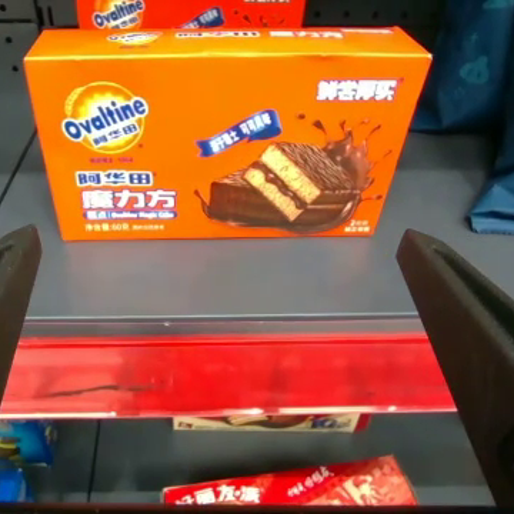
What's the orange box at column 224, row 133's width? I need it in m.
My estimate is 0.108m.
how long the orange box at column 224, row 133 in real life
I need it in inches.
My estimate is 7.2in.
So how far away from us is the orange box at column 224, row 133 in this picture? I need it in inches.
The camera is 9.2in from the orange box at column 224, row 133.
